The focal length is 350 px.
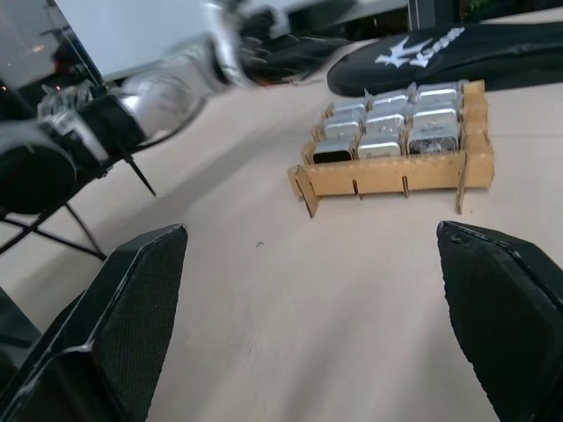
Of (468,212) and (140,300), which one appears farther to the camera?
(468,212)

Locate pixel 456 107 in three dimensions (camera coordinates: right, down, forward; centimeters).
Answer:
(16.9, -9.7, 33.0)

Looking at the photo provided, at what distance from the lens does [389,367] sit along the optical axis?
212 mm

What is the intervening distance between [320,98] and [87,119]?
37.9cm

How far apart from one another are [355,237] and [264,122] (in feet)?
1.105

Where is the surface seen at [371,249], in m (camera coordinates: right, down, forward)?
(0.078, 0.033, 0.292)

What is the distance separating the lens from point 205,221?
408mm

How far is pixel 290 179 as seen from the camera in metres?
0.360

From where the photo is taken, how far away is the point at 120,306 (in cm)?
6.3

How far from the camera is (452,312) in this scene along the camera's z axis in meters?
0.090

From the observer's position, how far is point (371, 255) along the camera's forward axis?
0.940 ft

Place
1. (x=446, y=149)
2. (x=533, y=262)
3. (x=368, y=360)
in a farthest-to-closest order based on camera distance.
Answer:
(x=446, y=149)
(x=368, y=360)
(x=533, y=262)

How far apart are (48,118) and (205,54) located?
0.161 meters

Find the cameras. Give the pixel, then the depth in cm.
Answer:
[391,123], 35.5 cm

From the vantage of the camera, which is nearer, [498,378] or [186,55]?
[498,378]

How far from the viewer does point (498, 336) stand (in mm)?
71

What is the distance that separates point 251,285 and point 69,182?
0.185 metres

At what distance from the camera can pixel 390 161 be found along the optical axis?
315 mm
